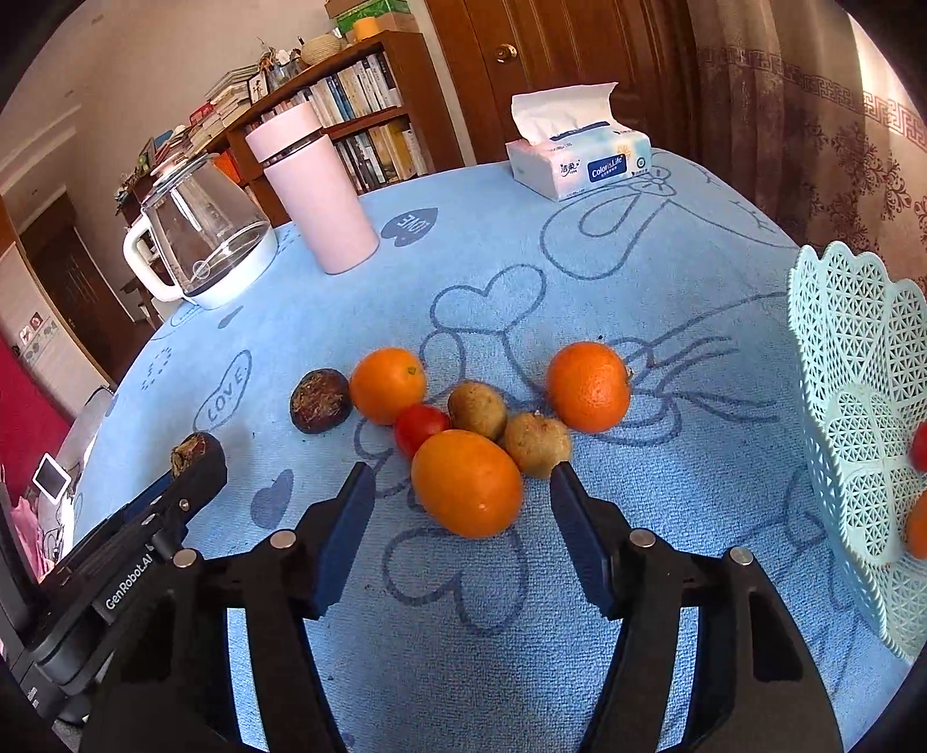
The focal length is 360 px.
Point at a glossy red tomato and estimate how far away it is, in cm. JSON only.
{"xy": [420, 428], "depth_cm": 15.0}
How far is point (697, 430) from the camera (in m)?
0.13
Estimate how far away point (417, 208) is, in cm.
35.6
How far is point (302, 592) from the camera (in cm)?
6.0
